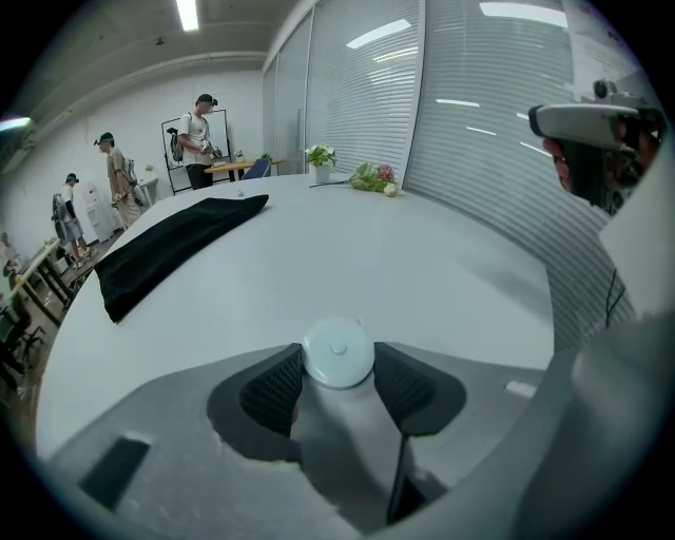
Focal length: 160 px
Out of the point at (229, 303) and the tape measure at (339, 354), closest to the camera is the tape measure at (339, 354).
Ranking the point at (307, 228) and the point at (346, 303) by depth, the farther comes out as the point at (307, 228).
From the tape measure at (339, 354) to the point at (307, 228) it is 21 cm.
Measured from the camera, the farther of the point at (283, 269) and the point at (251, 216) is the point at (251, 216).
Of the point at (437, 135) and the point at (372, 400), the one with the larger depth is the point at (437, 135).
A straight line from the point at (283, 269) to the point at (251, 216) would be 19 cm long.
